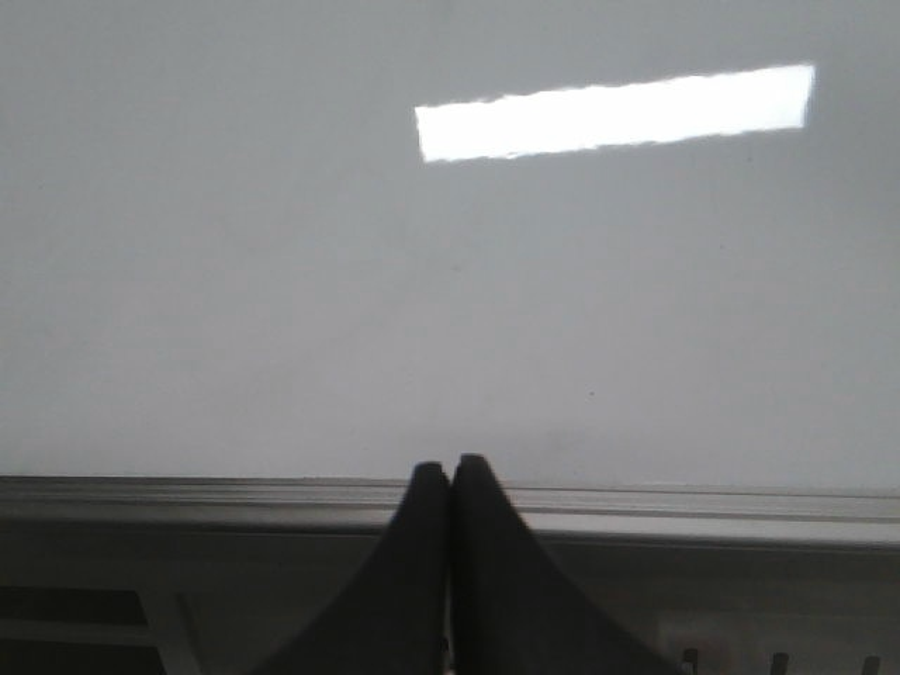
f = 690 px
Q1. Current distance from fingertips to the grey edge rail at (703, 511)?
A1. 6.4 in

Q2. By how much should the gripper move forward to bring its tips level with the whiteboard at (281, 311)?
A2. 7.0 in

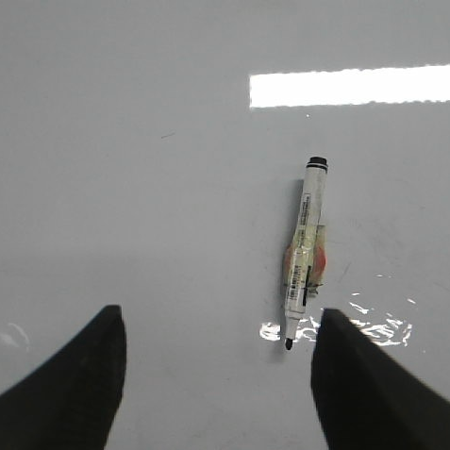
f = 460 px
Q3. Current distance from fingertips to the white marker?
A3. 8.5 in

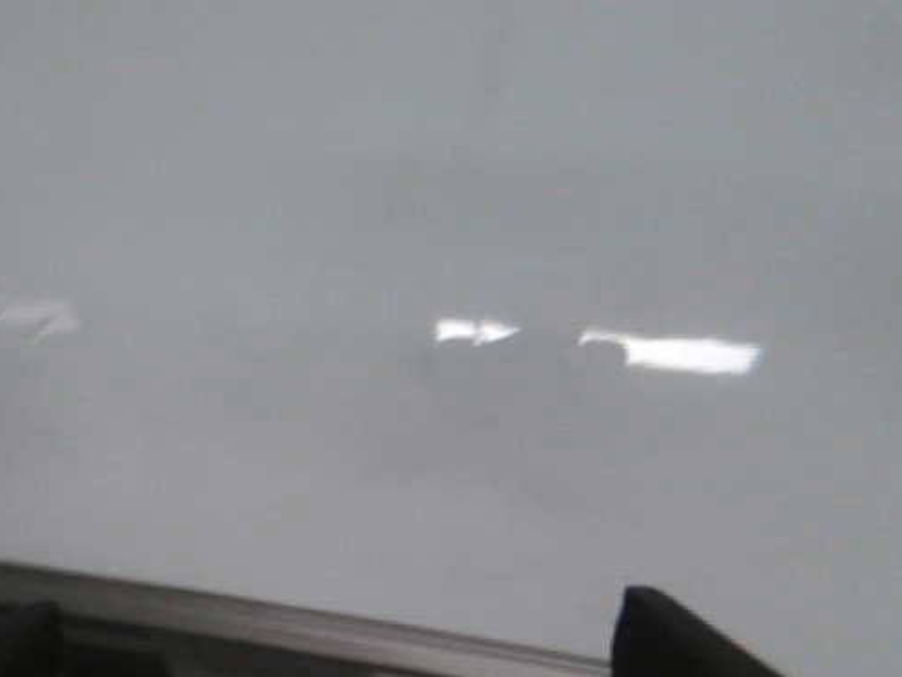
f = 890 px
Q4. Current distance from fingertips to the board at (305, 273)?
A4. 9.1 in

